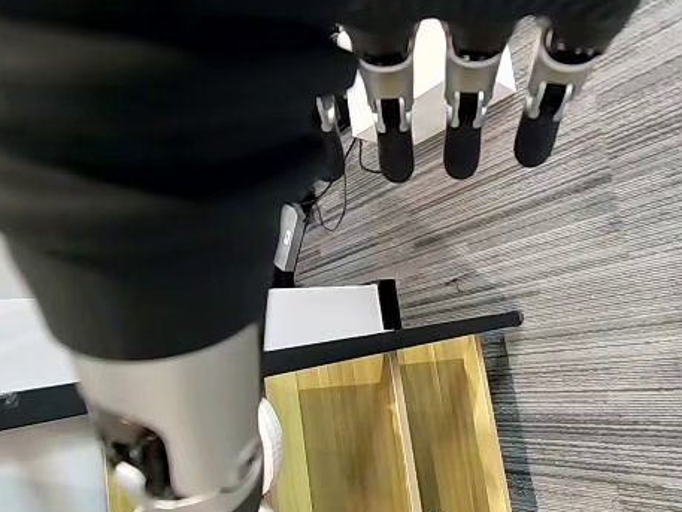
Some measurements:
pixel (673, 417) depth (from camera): 0.567 meters.
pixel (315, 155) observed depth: 0.062 meters.
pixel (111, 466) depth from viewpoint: 0.071 meters.
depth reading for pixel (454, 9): 0.076 meters.
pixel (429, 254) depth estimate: 0.872 meters.
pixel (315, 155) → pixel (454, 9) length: 0.037 meters.
